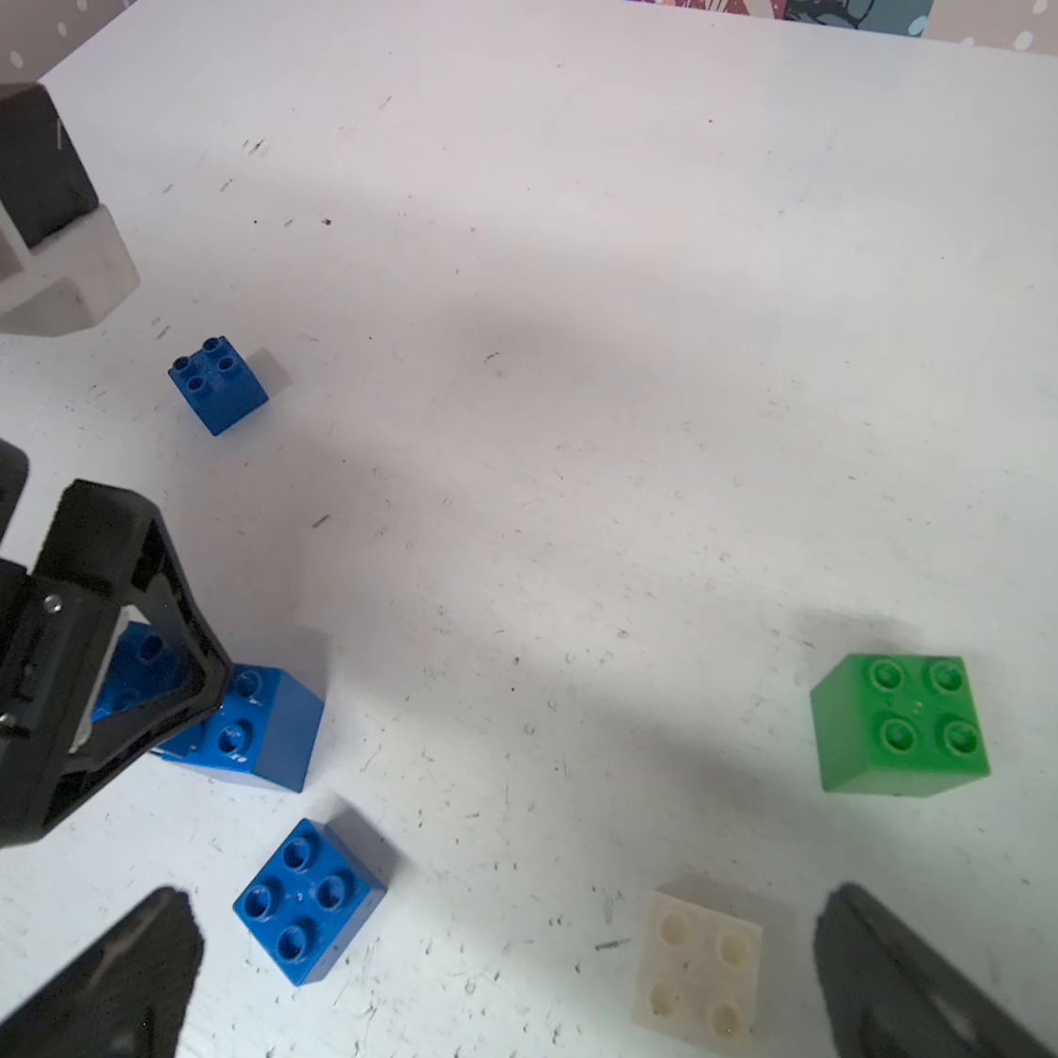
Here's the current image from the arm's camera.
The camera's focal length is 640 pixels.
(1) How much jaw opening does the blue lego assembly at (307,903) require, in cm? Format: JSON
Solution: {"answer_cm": 3.5}
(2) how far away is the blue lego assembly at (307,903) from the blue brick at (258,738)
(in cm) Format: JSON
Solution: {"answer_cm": 4.9}
